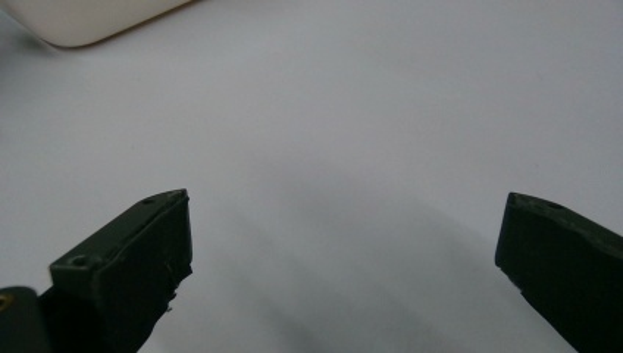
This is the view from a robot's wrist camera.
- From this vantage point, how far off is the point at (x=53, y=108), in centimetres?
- The point at (x=53, y=108) sits about 22.0 cm away.
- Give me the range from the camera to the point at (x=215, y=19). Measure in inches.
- Roughly 11.4 in.
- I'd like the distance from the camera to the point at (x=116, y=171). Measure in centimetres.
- 17.9 cm or so.
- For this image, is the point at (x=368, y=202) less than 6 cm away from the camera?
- no
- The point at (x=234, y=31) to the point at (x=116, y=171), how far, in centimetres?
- It comes to 16.0 cm.
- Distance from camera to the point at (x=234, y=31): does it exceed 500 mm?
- no
